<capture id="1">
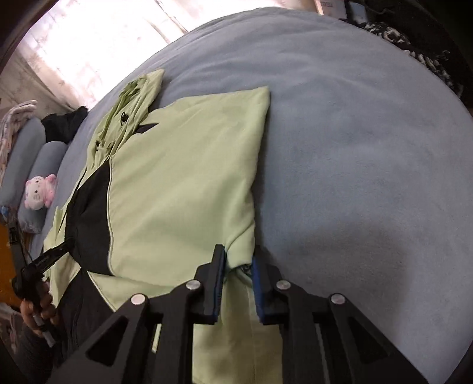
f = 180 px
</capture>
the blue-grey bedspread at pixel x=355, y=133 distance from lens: 124mm
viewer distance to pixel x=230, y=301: 102mm
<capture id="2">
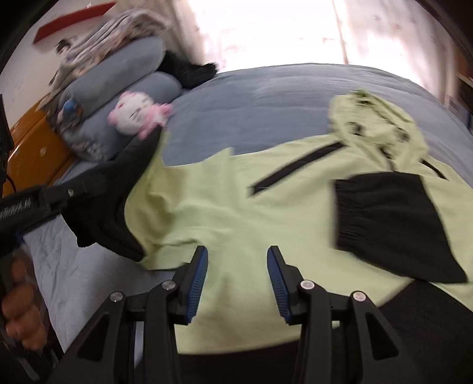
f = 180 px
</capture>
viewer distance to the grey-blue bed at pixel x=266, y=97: 516mm
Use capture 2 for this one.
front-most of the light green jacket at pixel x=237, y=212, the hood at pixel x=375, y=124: the light green jacket
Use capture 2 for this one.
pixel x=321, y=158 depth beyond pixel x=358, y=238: 101mm
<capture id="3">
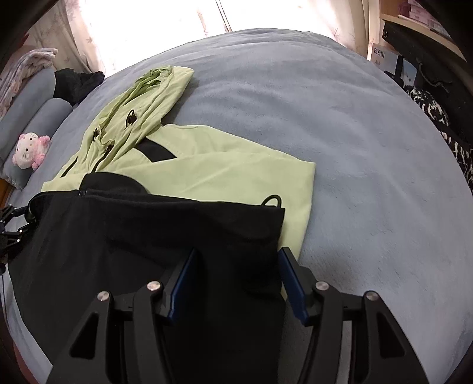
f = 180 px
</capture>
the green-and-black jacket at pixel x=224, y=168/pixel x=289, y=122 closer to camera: the green-and-black jacket at pixel x=224, y=168
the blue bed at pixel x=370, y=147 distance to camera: 167mm
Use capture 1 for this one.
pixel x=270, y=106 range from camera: 175mm
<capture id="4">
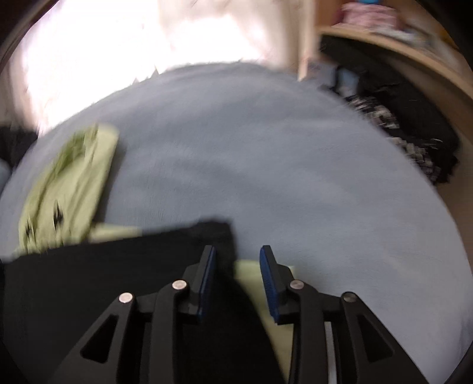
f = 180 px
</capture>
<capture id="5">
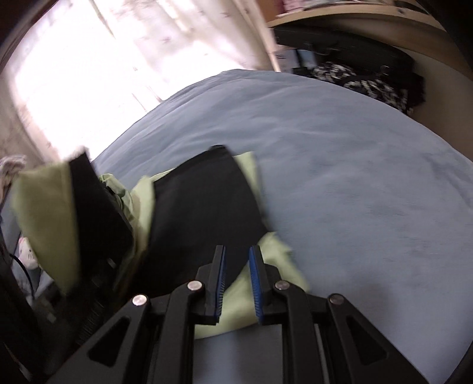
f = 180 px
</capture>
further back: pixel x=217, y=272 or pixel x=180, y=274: pixel x=180, y=274
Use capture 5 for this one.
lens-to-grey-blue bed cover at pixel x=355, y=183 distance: 181mm
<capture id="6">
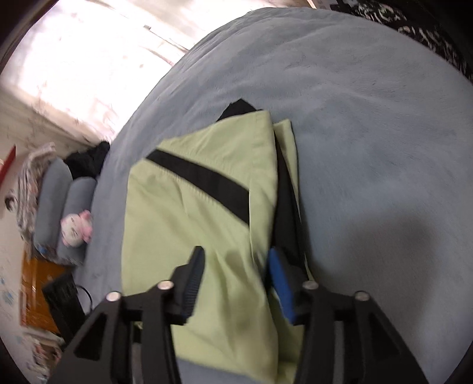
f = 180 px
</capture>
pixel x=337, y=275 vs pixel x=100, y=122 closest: pixel x=337, y=275
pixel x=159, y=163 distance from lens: 260mm
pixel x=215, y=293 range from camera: 139mm
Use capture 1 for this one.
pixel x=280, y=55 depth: 219mm
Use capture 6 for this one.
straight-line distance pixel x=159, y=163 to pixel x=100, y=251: 524mm
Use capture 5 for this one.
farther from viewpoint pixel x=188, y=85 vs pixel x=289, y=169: pixel x=188, y=85
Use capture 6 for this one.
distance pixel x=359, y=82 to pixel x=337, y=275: 215mm
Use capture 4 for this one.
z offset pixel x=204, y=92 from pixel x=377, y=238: 254mm
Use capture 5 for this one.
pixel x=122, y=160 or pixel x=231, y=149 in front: pixel x=231, y=149
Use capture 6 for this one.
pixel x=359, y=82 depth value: 143mm
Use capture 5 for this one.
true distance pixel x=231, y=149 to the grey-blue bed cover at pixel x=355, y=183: 223mm
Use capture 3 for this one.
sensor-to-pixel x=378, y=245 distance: 117mm
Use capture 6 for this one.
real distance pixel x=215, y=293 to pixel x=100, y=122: 1545mm
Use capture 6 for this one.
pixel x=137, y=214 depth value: 246mm
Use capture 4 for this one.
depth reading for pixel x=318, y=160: 227mm
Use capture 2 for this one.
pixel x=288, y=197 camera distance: 248mm
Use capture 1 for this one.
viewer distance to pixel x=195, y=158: 171mm
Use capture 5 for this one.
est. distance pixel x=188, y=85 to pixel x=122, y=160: 786mm
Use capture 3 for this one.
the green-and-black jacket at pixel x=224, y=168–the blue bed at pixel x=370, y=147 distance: 175mm
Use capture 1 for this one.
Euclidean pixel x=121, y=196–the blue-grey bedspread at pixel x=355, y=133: 273mm
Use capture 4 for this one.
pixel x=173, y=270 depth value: 138mm
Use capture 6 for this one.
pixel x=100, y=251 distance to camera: 518mm
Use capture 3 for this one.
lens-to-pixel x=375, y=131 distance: 178mm
